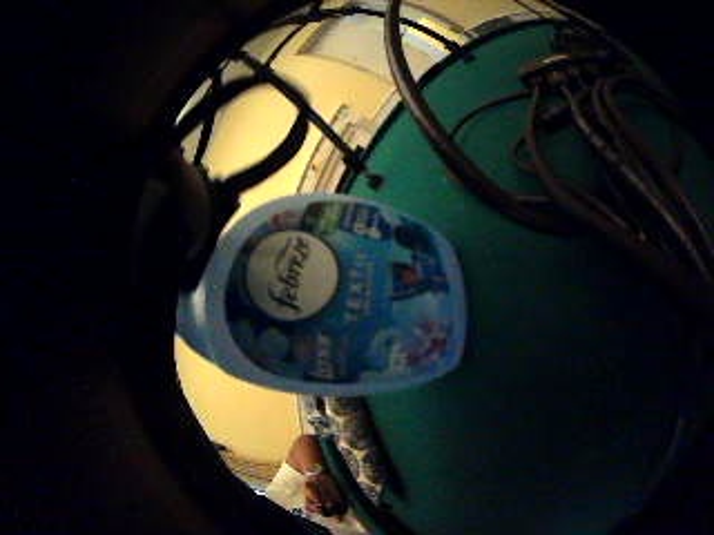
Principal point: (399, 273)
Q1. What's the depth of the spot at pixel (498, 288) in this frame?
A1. It's about 8.2 centimeters away.

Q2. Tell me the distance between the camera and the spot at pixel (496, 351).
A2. Roughly 7.4 centimeters.

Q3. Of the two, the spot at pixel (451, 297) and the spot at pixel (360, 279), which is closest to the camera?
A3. That would be the spot at pixel (360, 279).

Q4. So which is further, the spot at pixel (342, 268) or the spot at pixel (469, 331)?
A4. The farther one is the spot at pixel (469, 331).

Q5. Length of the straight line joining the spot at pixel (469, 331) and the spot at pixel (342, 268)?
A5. approx 7.7 centimeters

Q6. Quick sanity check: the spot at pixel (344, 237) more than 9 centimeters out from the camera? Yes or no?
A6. no

